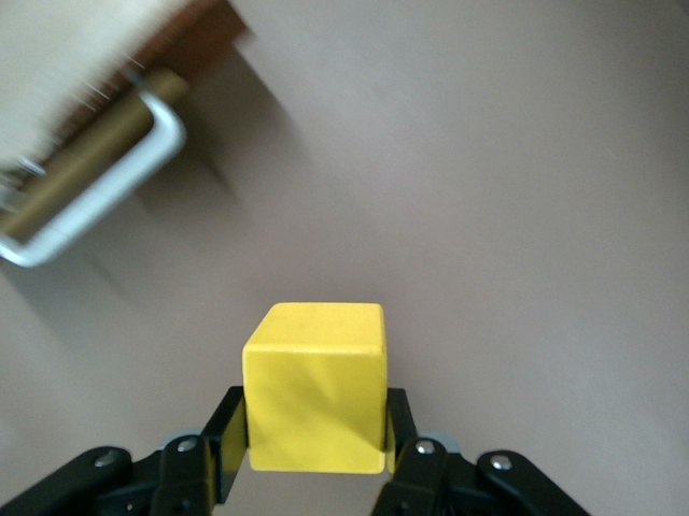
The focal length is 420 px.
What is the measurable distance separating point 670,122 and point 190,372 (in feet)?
1.780

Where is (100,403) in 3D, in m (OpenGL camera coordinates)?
(-0.281, -0.164, -0.470)

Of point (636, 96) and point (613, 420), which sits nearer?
point (636, 96)

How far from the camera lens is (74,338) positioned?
18.17 inches

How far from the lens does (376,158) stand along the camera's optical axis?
412mm

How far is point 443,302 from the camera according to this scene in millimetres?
424

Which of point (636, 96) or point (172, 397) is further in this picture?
point (172, 397)

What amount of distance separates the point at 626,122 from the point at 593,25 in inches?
3.70

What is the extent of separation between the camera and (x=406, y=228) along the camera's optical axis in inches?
16.46

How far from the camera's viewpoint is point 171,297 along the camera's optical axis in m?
0.447

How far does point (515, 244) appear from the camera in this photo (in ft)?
1.349

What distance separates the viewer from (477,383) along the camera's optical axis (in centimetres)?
43.2

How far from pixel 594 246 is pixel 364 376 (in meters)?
0.362

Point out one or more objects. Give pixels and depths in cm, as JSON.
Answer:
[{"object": "block", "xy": [315, 386], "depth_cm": 13.8}, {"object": "handle", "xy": [101, 198], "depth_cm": 29.6}]

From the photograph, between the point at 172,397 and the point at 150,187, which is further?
the point at 172,397

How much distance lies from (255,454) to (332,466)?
27mm

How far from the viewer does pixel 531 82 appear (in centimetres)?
39.1

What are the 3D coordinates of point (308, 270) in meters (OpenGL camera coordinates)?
(-0.040, -0.011, -0.431)
